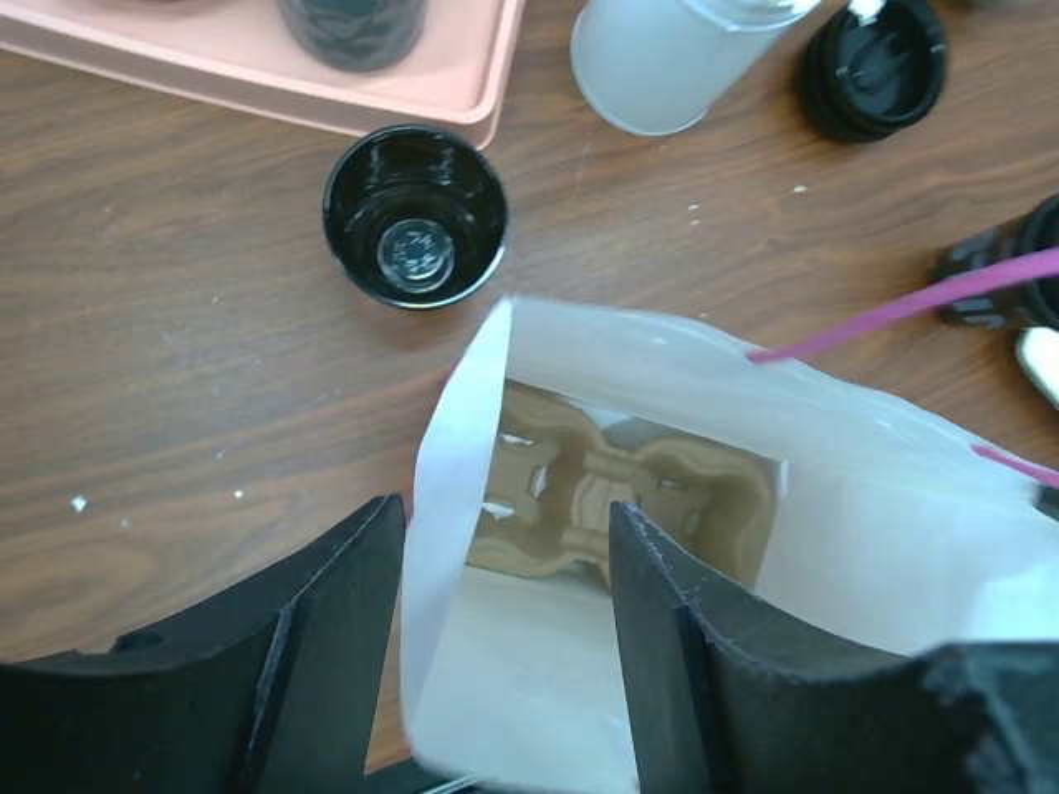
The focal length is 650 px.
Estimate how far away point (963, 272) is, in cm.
43.8
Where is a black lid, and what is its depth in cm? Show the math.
Position in the image: (872, 78)
Edge pixels: (801, 87), (946, 57)
Span in the image = sqrt((946 - 801)**2 + (87 - 57)**2) = 148 px
Real span ~ 9.3 cm
Depth = focal length * real span / span in the image = 650 * 9.3 / 148 = 40.8 cm
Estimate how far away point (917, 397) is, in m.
0.479
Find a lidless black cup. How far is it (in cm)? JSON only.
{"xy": [414, 199], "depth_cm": 37.8}
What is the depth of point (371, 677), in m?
0.118
